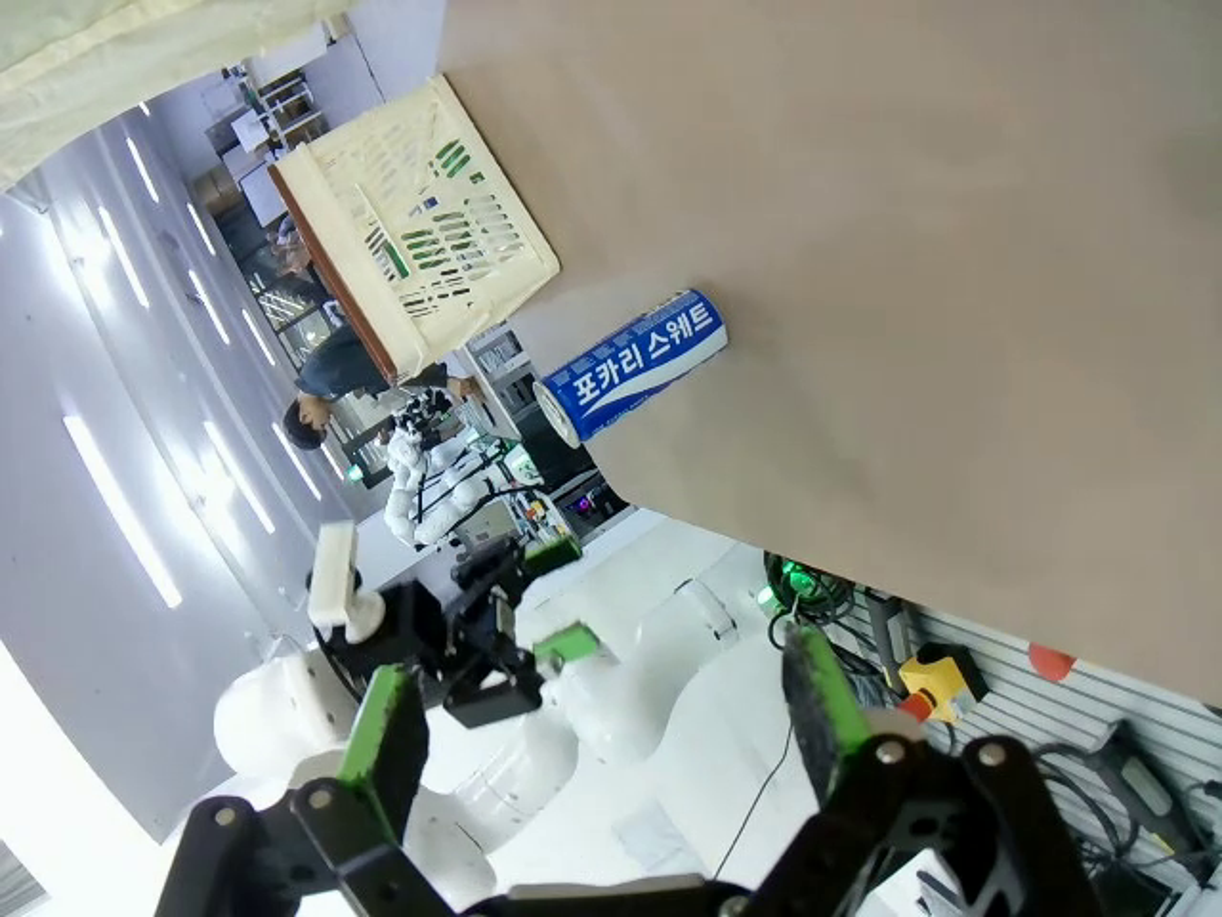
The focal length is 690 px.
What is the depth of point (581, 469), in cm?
335.2
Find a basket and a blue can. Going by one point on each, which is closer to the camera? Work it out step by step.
Basket: pixel (422, 237), depth: about 63.3 cm
Blue can: pixel (673, 339), depth: about 45.8 cm
Compare the depths: 45.8 < 63.3
Answer: blue can
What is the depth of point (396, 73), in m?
3.348
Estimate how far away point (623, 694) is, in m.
0.852
